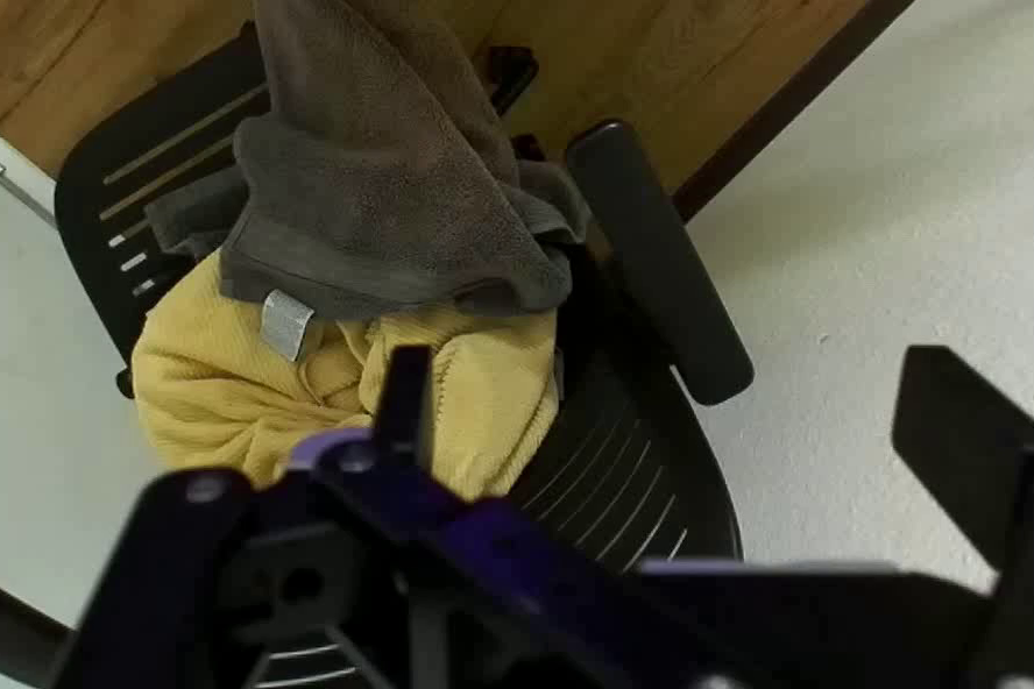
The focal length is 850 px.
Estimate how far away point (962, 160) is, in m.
0.867
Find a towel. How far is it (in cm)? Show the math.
Location: (234, 402)
Edges: (133, 352), (550, 423)
Size in pixels = sqrt((550 - 133)**2 + (423 - 352)**2) = 423 px
Physical size ~ 37.0 cm
Depth = focal length * physical size / size in pixels = 850 * 37.0 / 423 = 74.3 cm
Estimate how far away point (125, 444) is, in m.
1.112
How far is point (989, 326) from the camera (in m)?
0.684
